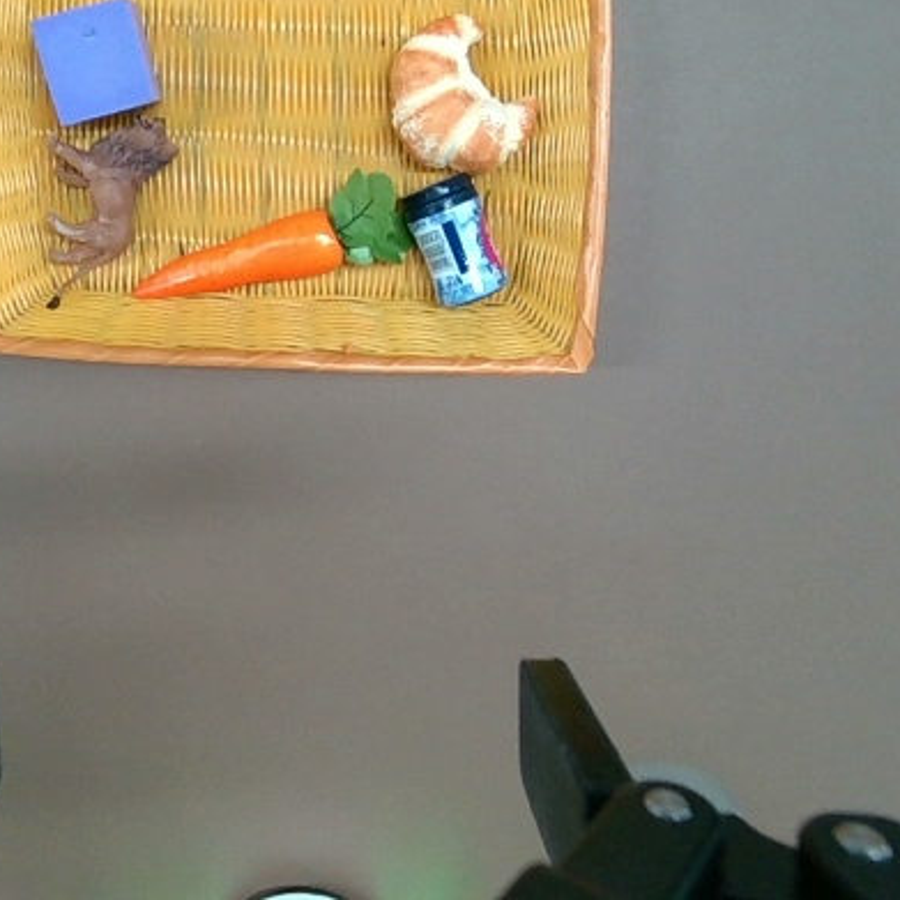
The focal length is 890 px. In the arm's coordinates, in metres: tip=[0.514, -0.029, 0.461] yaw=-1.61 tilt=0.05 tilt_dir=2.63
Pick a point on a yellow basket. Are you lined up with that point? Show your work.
Yellow basket: pixel (270, 334)
Spot straight below the gripper: (313, 339)
Error right in the picture ≈ -0.028 m
Error up in the picture ≈ 0.003 m
Picture right, in the arm's axes = (cos(yaw), sin(yaw)) = (cos(-1.61), sin(-1.61)) = (-0.039, -0.999)
Picture up, in the arm's axes = (-sin(yaw), cos(yaw)) = (0.999, -0.039)
Move = error right · picture right + error up · picture up = -0.028 · (-0.039, -0.999) + 0.003 · (0.999, -0.039) = (0.004, 0.028) m
New position = tip + move = (0.514, -0.029) + (0.004, 0.028) = (0.518, -0.001) m
Length of the move = √(0.004² + 0.028²) = 0.028 m
Lined up (within 0.02 m)? 0.028 ≥ 0.02, so no
